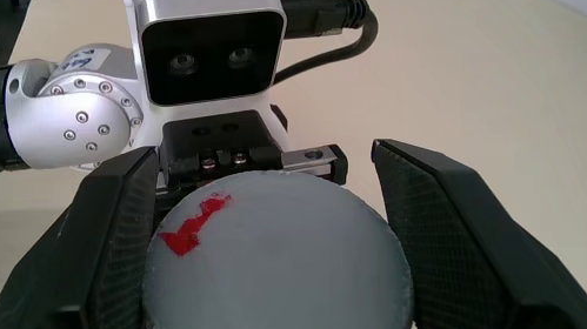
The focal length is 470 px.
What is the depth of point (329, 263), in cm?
7.8
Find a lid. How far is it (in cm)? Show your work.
Pixel: (274, 273)
Endpoints: (144, 286), (412, 286)
Apparent size = 412 - 144 = 268 px
Actual size ≈ 4.5 cm
Depth = focal length * actual size / apparent size = 470 * 4.5 / 268 = 7.9 cm
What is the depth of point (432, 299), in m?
0.076
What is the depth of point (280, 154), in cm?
15.7
